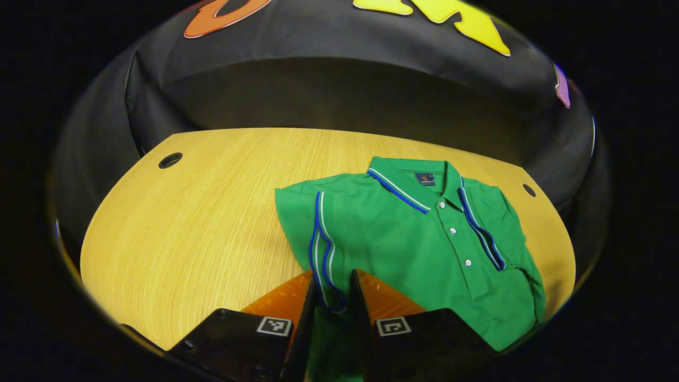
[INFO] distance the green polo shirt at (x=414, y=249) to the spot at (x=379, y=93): 28.6 cm
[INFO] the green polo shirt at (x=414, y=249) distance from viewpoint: 15.0 cm
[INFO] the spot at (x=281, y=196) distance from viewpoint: 18.8 cm
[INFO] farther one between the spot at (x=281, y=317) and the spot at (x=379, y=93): The spot at (x=379, y=93)
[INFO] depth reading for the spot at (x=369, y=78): 22.6 cm
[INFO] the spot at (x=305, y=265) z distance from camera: 14.0 cm
